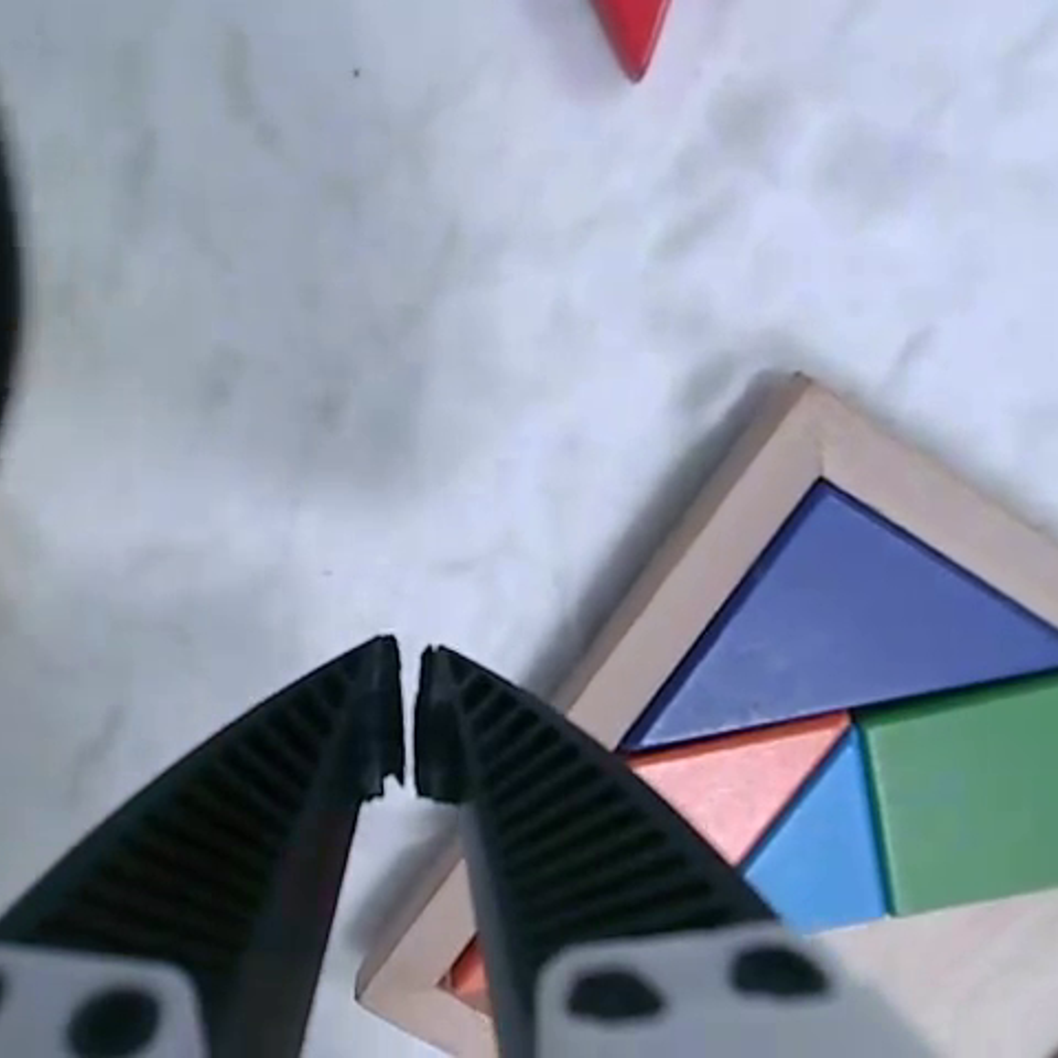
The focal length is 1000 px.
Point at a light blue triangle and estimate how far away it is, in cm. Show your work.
Position in the image: (818, 858)
Edges: (766, 839), (872, 822)
Size in the image = √((872 − 766)² + (839 − 822)²) = 107 px
Physical size ≈ 1.5 cm
Distance from the camera = focal length × physical size ÷ size in the image = 1000 × 1.5 ÷ 107 = 14.0 cm
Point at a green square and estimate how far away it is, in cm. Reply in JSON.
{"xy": [997, 785], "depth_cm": 14.4}
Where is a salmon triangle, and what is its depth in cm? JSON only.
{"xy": [746, 785], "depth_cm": 14.7}
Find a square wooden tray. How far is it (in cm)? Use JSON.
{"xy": [686, 552], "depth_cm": 14.0}
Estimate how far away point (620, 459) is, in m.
0.15
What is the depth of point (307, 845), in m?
0.10
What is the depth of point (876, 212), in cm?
13.5
